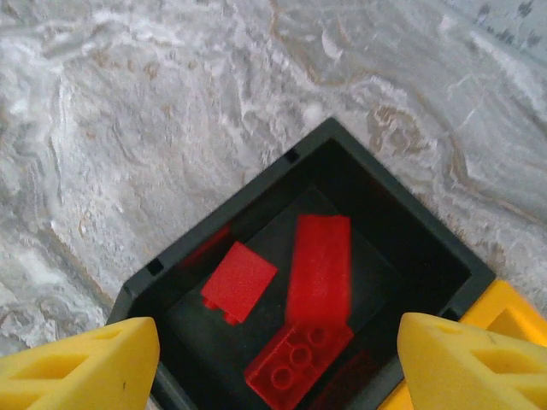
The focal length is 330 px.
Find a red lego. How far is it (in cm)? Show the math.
Location: (234, 288)
Endpoints: (220, 308), (257, 255)
Size in pixels = sqrt((257 - 220)^2 + (308 - 255)^2) = 65 px
True size: about 3.9 cm
Depth = focal length * true size / size in pixels = 330 * 3.9 / 65 = 19.8 cm
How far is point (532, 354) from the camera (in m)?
0.067
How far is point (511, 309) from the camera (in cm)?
16.3
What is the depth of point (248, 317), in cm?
22.8
